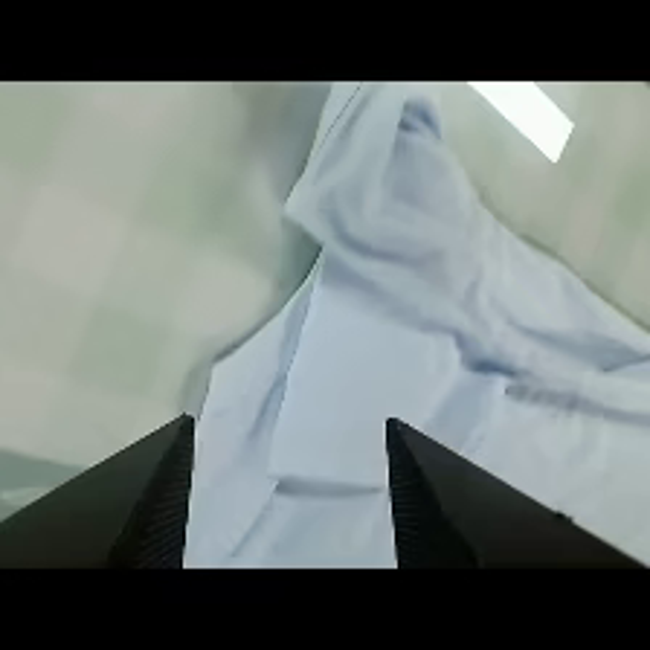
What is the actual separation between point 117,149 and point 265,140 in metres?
0.071

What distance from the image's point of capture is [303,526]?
0.390m

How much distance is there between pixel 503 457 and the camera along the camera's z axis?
0.471m

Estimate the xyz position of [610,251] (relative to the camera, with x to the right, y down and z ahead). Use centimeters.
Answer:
(21.3, -5.9, 48.3)

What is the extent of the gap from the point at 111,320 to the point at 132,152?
0.073m

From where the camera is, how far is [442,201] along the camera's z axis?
0.393 meters

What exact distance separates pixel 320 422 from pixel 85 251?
0.158 m

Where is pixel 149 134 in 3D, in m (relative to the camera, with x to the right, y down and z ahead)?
(-0.066, -0.086, 0.297)

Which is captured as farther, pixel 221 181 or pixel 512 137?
pixel 512 137

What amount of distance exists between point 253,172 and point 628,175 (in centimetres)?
28.9

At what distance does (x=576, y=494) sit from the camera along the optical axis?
526 mm

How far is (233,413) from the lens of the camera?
1.148ft

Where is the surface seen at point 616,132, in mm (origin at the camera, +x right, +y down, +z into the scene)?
(207, -135, 461)

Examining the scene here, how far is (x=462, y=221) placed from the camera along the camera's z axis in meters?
0.404

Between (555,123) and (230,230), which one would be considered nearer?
(230,230)

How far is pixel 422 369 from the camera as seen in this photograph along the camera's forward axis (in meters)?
0.413

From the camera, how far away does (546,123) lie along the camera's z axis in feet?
1.390

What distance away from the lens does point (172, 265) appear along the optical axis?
0.316 m

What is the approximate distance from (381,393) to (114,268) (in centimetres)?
17.2

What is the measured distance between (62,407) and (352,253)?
164 millimetres
